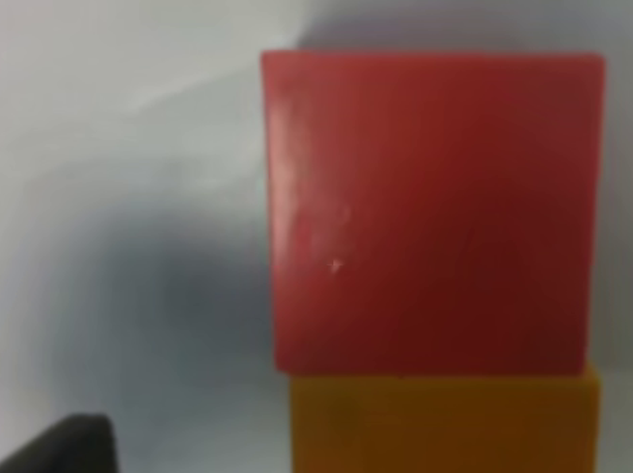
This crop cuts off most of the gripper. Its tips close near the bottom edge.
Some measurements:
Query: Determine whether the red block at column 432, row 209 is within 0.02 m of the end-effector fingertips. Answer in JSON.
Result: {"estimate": false}
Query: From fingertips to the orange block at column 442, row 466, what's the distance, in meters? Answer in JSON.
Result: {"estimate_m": 0.021}
